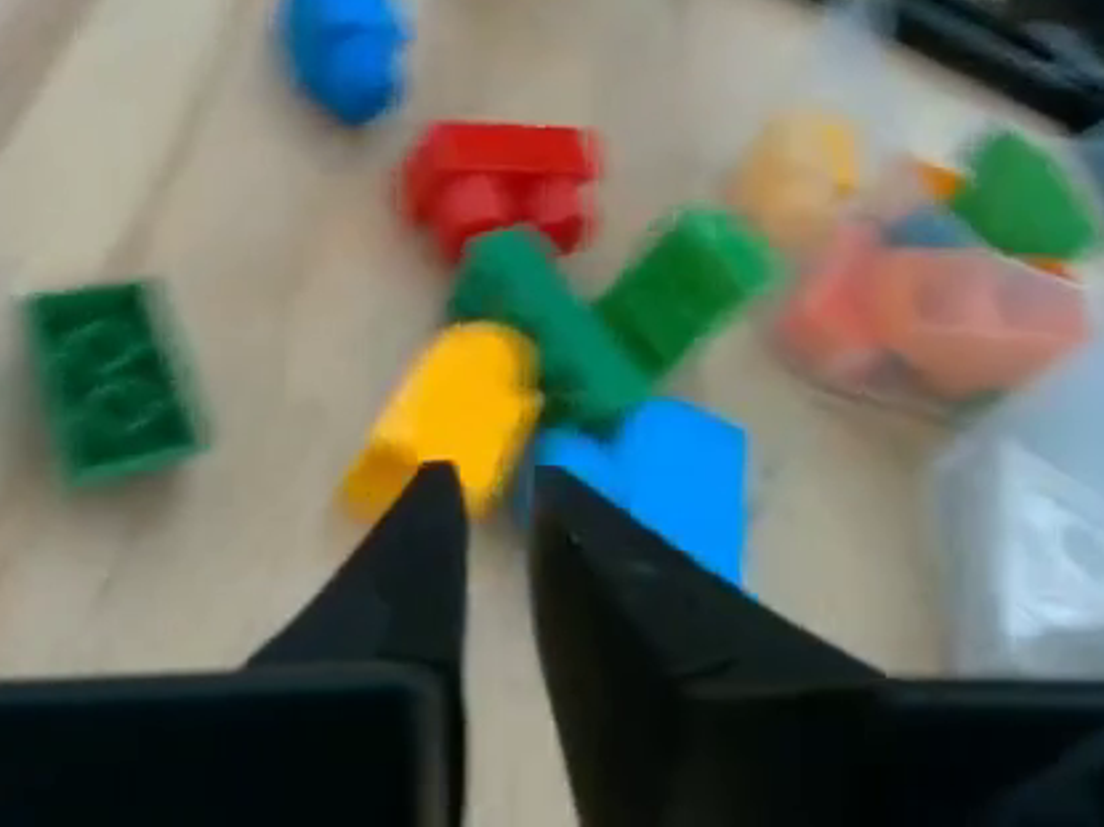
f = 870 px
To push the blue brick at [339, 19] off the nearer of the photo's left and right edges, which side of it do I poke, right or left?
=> Right.
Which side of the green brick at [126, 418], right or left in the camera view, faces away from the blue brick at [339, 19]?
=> Left.
